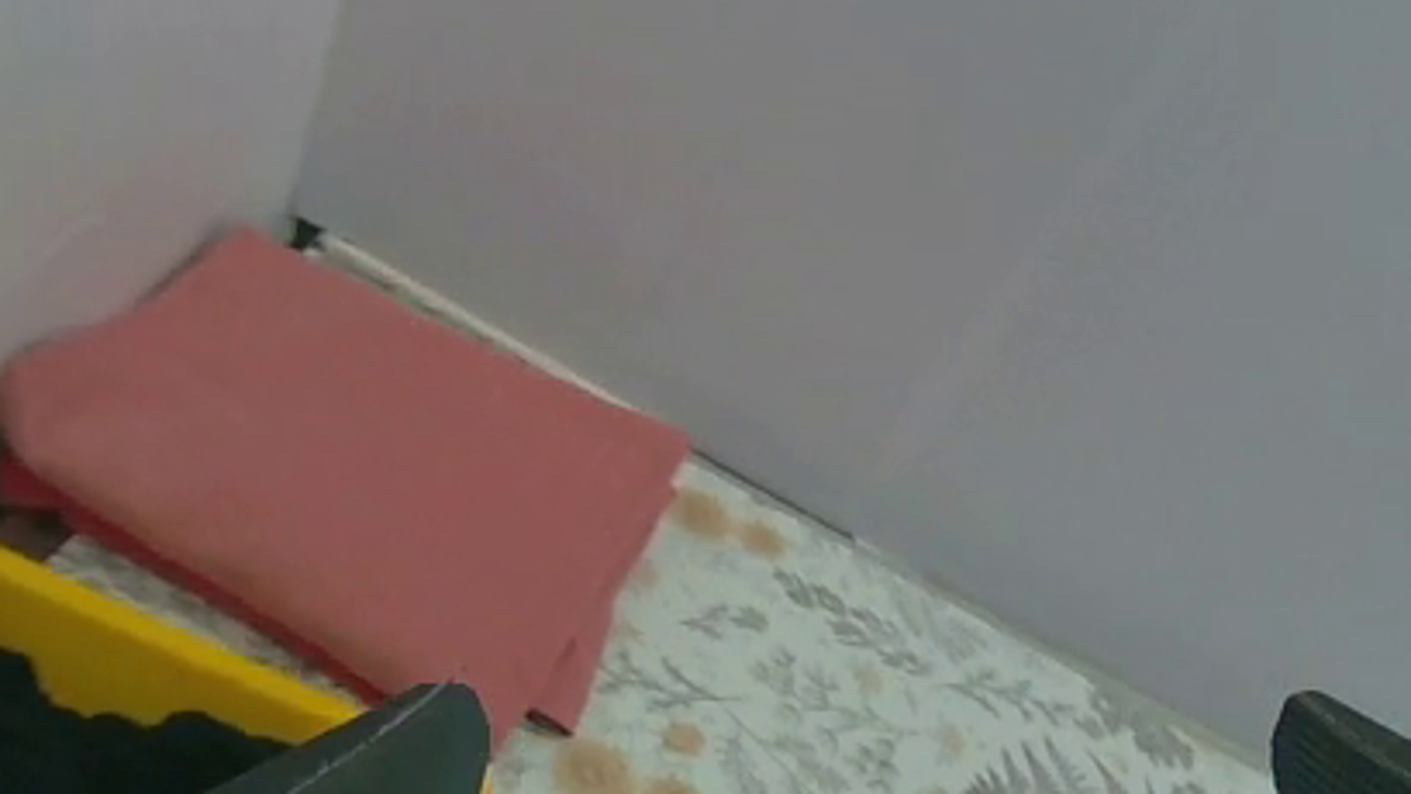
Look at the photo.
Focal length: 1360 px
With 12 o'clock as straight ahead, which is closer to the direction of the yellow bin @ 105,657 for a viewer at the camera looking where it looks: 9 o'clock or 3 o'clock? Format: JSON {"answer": "9 o'clock"}
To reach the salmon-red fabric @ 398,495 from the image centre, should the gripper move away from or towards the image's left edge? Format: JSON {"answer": "towards"}
